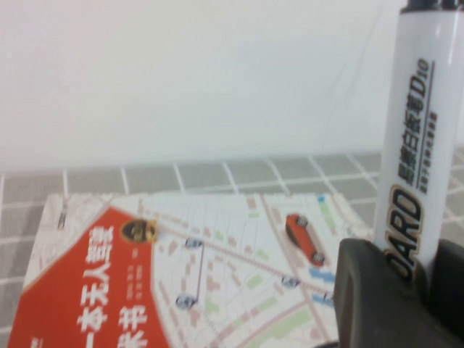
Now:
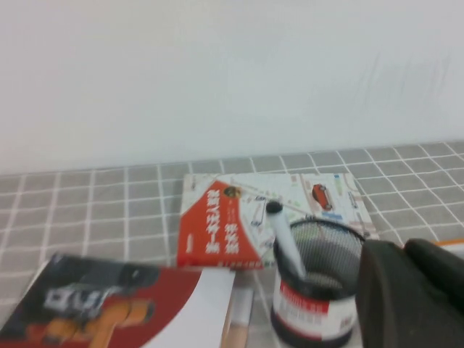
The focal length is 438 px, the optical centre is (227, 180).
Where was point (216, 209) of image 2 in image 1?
[104, 272]
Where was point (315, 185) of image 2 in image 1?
[288, 217]
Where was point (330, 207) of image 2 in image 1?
[323, 259]
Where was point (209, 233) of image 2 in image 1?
[84, 330]
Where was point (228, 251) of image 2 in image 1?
out of view
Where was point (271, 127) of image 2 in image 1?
[211, 115]
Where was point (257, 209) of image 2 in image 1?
[188, 268]
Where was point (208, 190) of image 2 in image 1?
[91, 227]
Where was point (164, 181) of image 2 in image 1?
[6, 208]
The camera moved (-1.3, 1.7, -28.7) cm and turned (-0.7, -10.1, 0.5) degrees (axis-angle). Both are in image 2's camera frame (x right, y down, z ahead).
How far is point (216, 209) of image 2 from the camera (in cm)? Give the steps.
Match in image 1: (104, 272)
Lens distortion: small
With the camera's turn undone = (104, 272) rotated by (0.7, 10.1, -0.5) degrees = (185, 264)
Disparity in y = 264 − 209 = 55 px
Pixels from centre = 264 − 180 = 84 px
Depth = (focal length × move down − pixels from centre × move ahead) / disparity = (438 × 1.7 − 84 × (-28.7)) / 55 = (744.6 − (-2410.8)) / 55 = 3155.4 / 55 = 57.4 cm
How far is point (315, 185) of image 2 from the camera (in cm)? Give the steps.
Match in image 1: (288, 217)
Lens distortion: small
With the camera's turn undone = (288, 217) rotated by (0.7, 10.1, -0.5) degrees = (370, 212)
Disparity in x = 370 − 315 = 55 px
Pixels from centre = 370 − 227 = 143 px
Depth = (focal length × move right − pixels from centre × move ahead) / disparity = (438 × (-1.3) − 143 × (-28.7)) / 55 = (-569.4 − (-4104.1)) / 55 = 3534.7 / 55 = 64.3 cm
